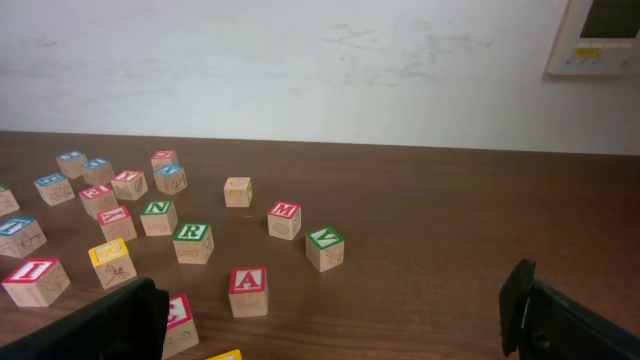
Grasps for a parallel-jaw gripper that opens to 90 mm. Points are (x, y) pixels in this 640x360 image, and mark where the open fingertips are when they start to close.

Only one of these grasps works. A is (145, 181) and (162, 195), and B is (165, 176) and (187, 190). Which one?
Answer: B

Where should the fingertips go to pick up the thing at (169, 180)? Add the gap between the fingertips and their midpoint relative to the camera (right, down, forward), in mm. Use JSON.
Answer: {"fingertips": [[152, 182], [191, 185]], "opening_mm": 59, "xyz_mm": [-212, 7, 471]}

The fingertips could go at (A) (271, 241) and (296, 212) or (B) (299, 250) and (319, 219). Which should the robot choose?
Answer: A

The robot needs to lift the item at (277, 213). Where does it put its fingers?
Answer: [[266, 221], [306, 231]]

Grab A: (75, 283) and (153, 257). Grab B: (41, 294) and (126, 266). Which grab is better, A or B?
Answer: A

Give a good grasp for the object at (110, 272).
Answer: [[85, 281], [143, 258]]

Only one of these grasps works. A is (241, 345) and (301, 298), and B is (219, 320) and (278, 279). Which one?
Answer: B

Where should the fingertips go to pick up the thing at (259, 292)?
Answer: [[221, 300], [279, 296]]

